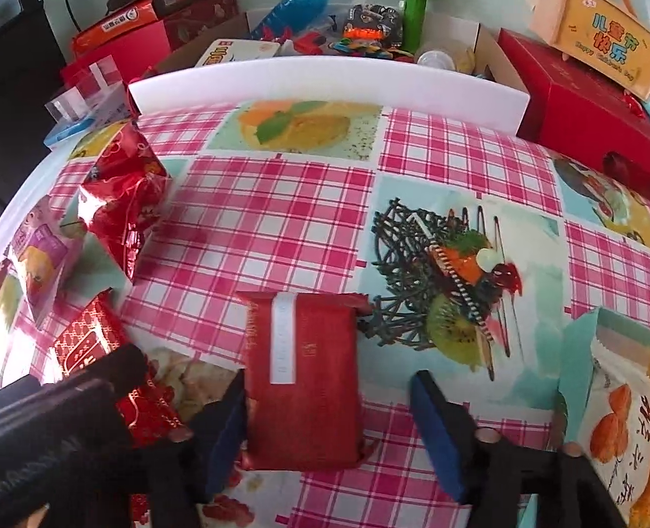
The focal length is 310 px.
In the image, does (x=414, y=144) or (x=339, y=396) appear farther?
(x=414, y=144)

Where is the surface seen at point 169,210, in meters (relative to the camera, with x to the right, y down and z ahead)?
(-0.100, -0.037, 0.180)

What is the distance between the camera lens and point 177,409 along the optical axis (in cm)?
11.9

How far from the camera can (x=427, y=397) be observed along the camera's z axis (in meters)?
0.093

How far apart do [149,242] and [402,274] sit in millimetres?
150

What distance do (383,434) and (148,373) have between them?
4.46 inches

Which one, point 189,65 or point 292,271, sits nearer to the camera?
point 292,271

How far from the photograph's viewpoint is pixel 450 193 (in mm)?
166

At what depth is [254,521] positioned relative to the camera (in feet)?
0.300

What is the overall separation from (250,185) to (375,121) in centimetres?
9.8

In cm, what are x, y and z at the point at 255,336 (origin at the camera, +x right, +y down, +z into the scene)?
(-2.6, 2.7, 11.0)

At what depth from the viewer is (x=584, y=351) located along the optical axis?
9.4 cm

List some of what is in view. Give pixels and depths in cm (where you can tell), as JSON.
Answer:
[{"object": "green dumbbell", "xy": [418, 1]}, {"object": "white foam board", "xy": [325, 86], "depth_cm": 23.1}, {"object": "peach carry carton", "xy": [600, 36]}, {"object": "table", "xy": [275, 221], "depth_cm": 16.6}, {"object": "large red gift box", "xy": [595, 122]}, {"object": "blue bottle", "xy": [295, 4]}]

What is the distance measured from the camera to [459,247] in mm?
151

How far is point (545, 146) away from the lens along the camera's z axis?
0.789ft

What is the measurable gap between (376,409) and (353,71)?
24.2 centimetres

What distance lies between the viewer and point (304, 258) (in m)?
0.154

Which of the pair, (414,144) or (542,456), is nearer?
(542,456)
